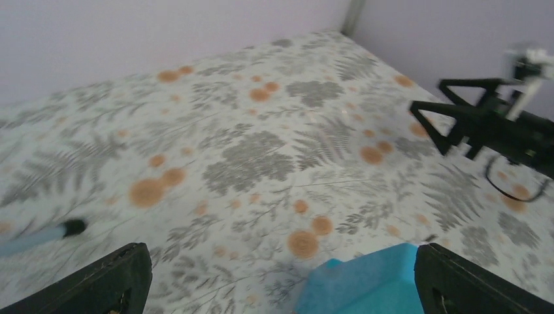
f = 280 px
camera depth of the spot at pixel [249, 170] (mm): 432
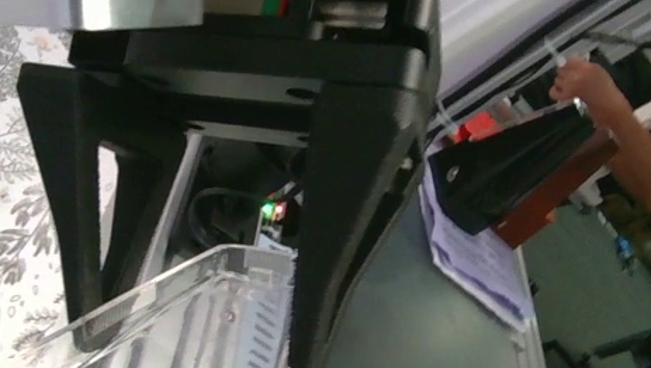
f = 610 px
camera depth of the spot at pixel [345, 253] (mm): 140
